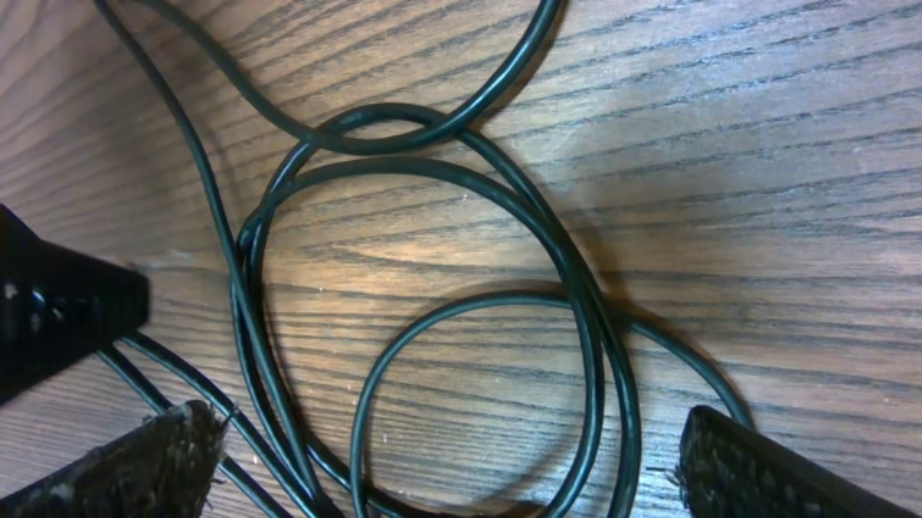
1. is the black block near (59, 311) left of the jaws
yep
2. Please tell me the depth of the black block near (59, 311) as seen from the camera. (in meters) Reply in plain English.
The black block near (59, 311) sits about 0.11 m away.
